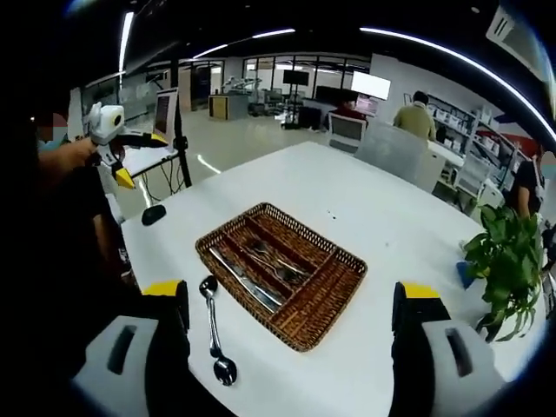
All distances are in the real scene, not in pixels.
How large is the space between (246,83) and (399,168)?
5693mm

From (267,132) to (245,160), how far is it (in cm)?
157.7

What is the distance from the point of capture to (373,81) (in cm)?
216.7

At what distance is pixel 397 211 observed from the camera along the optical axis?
2.146 feet

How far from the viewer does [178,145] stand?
705 mm

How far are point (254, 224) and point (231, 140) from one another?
350.3 centimetres

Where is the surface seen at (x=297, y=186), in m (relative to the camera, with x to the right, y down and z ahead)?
(0.036, -0.066, 0.732)

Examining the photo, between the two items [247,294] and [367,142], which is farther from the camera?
[367,142]

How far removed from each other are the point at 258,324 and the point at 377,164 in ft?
3.60

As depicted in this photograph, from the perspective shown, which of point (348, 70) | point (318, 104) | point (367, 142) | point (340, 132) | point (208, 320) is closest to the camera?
point (208, 320)

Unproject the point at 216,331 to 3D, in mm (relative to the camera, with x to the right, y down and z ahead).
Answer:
(-146, 262, 283)

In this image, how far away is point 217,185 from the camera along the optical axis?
0.69 metres

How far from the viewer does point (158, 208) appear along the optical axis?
52.2cm

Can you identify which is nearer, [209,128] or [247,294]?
[247,294]

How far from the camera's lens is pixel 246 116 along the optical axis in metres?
5.17

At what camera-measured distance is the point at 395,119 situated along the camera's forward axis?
1.76 meters

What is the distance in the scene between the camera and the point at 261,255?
44.7 centimetres

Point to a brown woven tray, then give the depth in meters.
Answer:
(335, 290), 0.383 meters

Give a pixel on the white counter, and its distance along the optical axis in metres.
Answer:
[365, 208], 0.648 metres
